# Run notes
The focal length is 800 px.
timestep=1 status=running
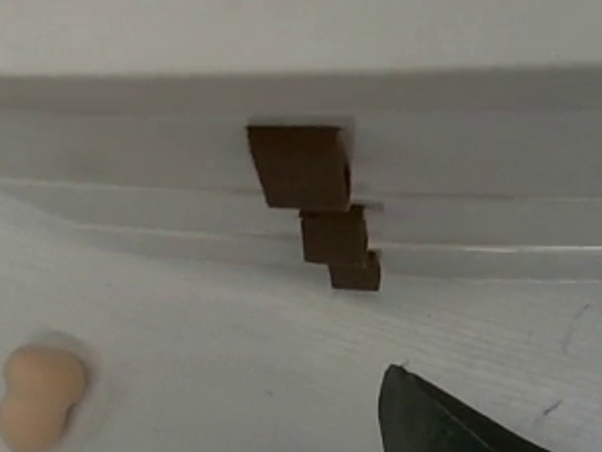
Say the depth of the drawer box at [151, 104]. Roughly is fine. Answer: 16 centimeters
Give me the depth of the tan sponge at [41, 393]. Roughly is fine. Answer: 36 centimeters
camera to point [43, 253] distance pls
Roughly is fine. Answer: 41 centimeters
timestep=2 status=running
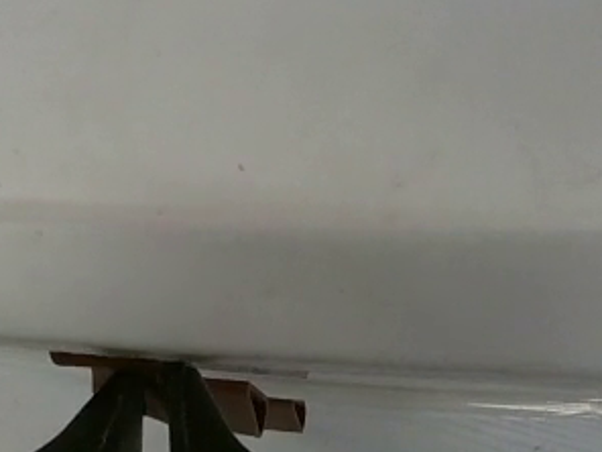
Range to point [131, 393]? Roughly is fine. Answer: 13 centimeters
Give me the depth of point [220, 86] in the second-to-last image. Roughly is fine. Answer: 15 centimeters
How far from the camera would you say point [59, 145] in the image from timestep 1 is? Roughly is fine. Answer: 20 centimeters
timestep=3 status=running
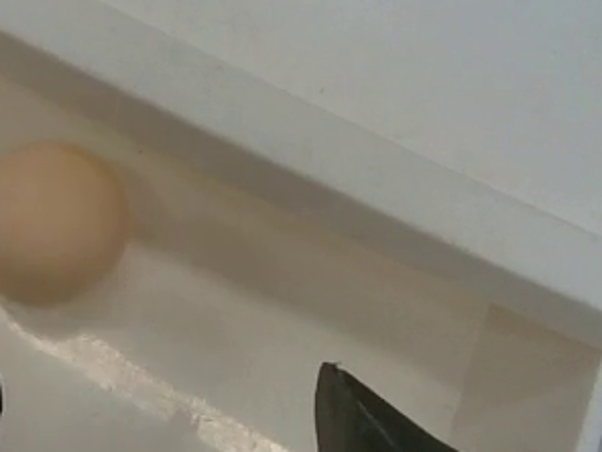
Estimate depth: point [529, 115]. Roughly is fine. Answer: 20 centimeters
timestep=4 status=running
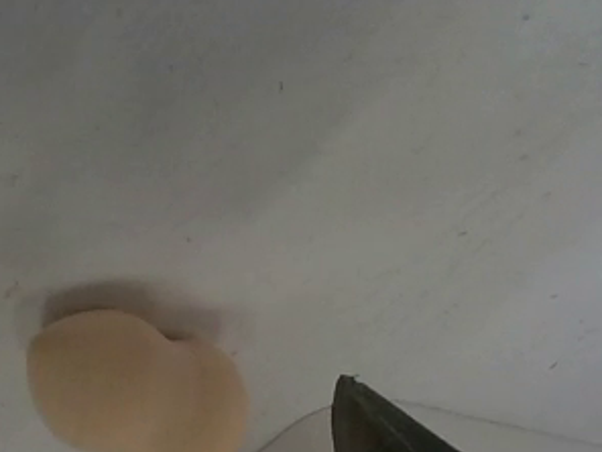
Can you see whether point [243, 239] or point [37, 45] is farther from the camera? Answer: point [243, 239]
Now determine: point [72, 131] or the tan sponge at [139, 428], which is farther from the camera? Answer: the tan sponge at [139, 428]
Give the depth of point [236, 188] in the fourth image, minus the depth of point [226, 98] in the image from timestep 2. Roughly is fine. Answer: 6 centimeters
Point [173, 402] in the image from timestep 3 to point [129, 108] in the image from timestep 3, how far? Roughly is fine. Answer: 10 centimeters
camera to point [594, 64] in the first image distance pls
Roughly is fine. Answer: 14 centimeters
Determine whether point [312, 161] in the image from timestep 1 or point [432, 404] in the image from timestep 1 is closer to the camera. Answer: point [432, 404] in the image from timestep 1
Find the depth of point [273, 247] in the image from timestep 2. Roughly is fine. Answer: 10 centimeters
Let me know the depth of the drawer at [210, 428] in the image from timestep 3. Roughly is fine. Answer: 23 centimeters
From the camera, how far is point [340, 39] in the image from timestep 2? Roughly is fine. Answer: 10 centimeters
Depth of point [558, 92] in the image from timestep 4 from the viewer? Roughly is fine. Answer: 18 centimeters
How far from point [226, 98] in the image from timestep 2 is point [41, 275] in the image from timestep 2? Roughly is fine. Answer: 3 centimeters
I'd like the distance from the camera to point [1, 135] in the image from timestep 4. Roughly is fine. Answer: 14 centimeters
